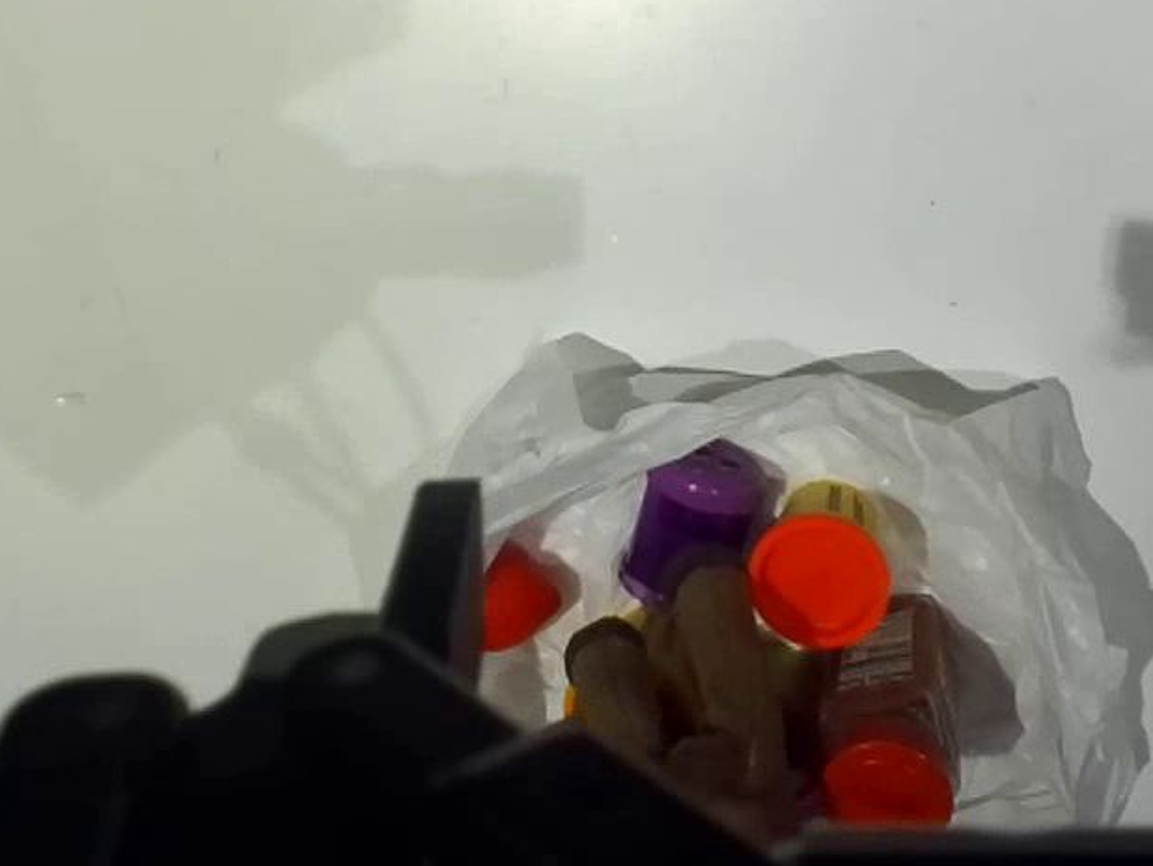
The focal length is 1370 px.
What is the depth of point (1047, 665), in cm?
50.7
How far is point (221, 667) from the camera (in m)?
0.640
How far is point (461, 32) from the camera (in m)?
0.525
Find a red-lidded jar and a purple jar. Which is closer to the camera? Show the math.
Red-lidded jar: at (890, 758), depth ≈ 44.6 cm
Purple jar: at (700, 506), depth ≈ 50.6 cm
Comparison: 44.6 < 50.6
Closer to the camera: red-lidded jar
